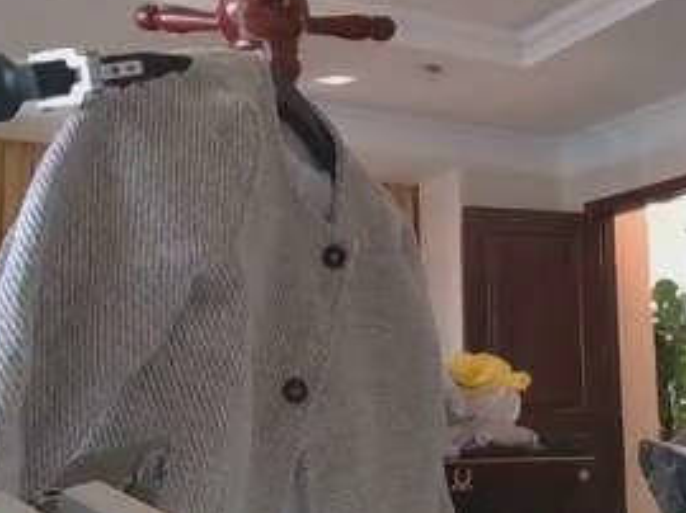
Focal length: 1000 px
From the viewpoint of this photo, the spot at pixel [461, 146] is 5.47 m away.
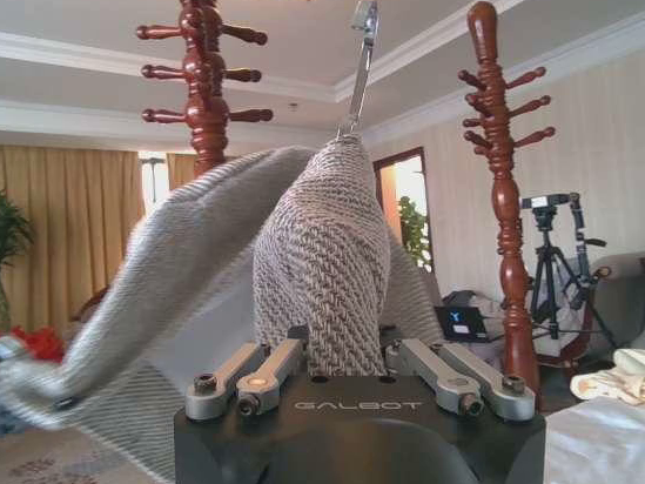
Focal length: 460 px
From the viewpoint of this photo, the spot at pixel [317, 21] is 3.08 m away.
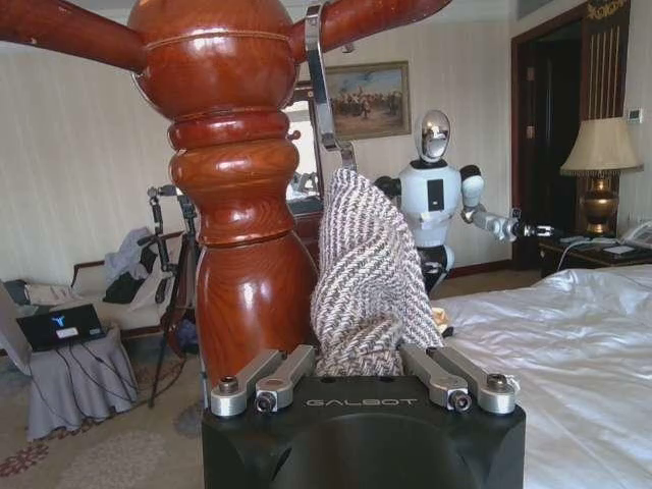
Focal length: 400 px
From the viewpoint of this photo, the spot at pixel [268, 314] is 0.22 m away.
